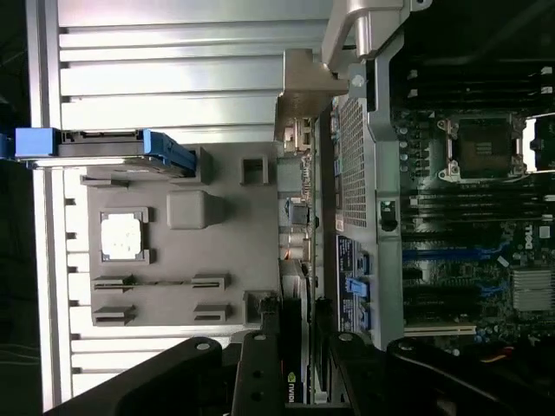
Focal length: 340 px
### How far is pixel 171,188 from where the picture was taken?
around 39.1 cm

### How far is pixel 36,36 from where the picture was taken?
around 39.7 cm

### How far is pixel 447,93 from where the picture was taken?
around 37.5 cm

